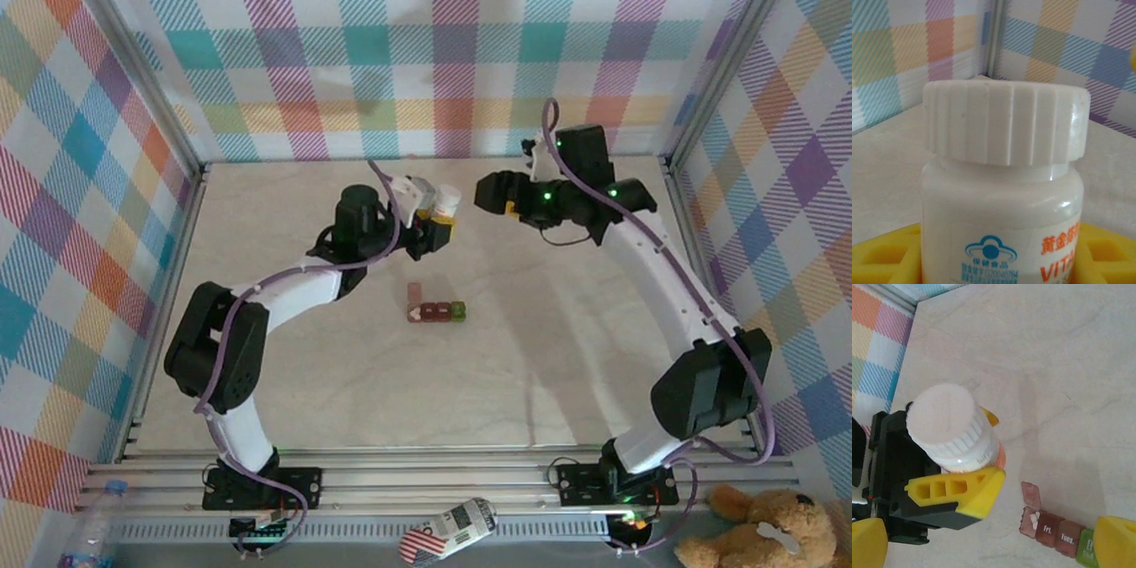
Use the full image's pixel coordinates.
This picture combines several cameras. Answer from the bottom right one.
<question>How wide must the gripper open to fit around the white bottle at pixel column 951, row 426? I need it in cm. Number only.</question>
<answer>3.8</answer>
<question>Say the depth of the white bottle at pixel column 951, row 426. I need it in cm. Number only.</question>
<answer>13.9</answer>
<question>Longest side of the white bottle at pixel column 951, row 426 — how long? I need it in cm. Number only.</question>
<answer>5.7</answer>
